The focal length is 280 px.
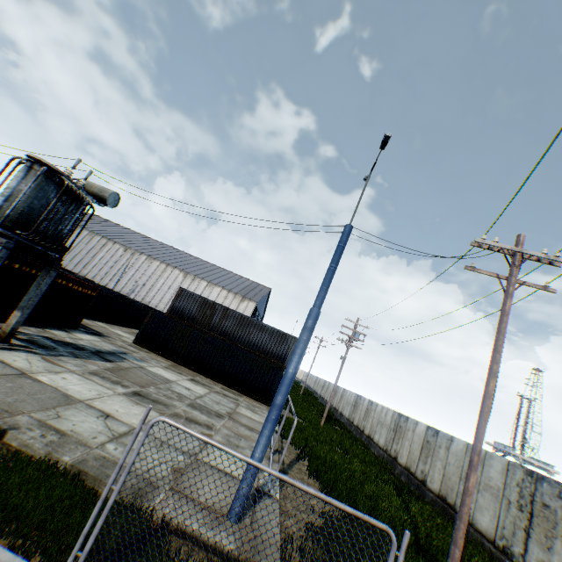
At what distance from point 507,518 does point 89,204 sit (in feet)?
66.9

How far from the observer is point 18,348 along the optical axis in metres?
10.7

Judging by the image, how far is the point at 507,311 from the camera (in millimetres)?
7852

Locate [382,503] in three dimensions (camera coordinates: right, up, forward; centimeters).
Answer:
(381, -837, 1056)

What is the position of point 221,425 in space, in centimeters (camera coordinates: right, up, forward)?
(-259, -631, 1227)

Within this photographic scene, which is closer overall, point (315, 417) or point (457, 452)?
point (457, 452)

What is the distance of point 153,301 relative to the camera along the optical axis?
50.2 metres

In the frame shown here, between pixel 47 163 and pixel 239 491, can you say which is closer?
pixel 239 491

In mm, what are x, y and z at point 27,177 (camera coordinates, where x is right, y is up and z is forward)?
(-8861, 3609, 9828)

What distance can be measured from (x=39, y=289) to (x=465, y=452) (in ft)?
64.4

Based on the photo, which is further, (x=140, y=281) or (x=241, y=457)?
(x=140, y=281)

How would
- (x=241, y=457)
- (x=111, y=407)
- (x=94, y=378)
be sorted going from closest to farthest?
(x=241, y=457) → (x=111, y=407) → (x=94, y=378)

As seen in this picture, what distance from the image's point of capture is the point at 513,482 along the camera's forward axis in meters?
10.3

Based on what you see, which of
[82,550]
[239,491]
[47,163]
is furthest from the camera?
[47,163]

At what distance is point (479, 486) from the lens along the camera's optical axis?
38.2ft

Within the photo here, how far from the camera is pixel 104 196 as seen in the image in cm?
1262

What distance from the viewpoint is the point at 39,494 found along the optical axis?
457 centimetres

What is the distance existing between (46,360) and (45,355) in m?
0.71

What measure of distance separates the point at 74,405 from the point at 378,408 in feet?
75.2

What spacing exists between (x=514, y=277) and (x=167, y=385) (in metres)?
15.4

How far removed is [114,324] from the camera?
1161 inches

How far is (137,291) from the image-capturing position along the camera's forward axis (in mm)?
50781

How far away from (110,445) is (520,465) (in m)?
13.7
